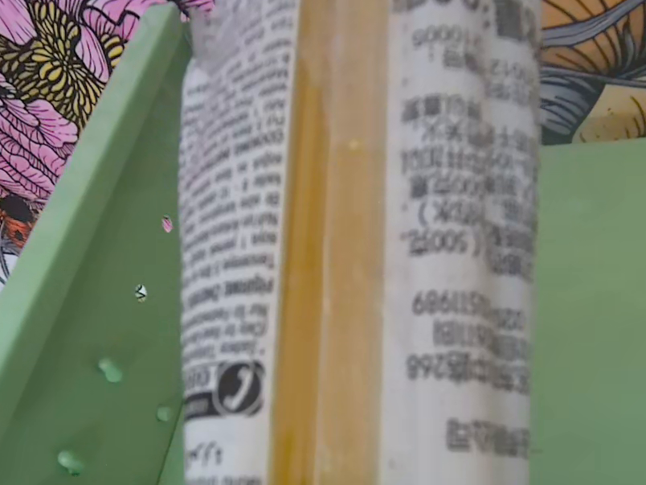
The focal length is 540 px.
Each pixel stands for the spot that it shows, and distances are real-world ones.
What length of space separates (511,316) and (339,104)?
0.124 feet

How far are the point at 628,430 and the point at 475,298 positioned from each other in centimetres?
12.3

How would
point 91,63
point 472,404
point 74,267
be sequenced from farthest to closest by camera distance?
point 91,63 > point 74,267 > point 472,404

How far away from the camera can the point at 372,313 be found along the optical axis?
0.071m

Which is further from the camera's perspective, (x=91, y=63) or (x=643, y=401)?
(x=91, y=63)

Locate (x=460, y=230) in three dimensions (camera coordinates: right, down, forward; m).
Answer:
(0.018, -0.001, 0.072)

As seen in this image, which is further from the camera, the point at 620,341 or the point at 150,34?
the point at 150,34

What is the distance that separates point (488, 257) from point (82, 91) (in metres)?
0.327

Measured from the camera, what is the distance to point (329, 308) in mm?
74

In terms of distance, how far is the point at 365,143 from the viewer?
80mm

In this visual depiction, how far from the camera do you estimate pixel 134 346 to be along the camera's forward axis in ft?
0.618

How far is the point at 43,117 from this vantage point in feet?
1.197

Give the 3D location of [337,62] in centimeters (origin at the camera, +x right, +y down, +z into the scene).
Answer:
(0.2, -2.4, 8.7)

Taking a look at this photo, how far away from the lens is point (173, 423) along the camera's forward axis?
8.00 inches

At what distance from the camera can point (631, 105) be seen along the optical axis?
28.3 centimetres

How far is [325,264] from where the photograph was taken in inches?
3.02

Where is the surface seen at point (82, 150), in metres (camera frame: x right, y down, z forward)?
(-0.072, -0.023, 0.175)

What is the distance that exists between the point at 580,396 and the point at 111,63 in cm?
28.7

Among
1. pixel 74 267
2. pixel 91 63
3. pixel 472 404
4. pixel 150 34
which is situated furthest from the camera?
pixel 91 63

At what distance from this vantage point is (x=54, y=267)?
0.149 m

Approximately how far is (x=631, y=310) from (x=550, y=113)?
141mm

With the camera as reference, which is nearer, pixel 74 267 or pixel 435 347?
pixel 435 347
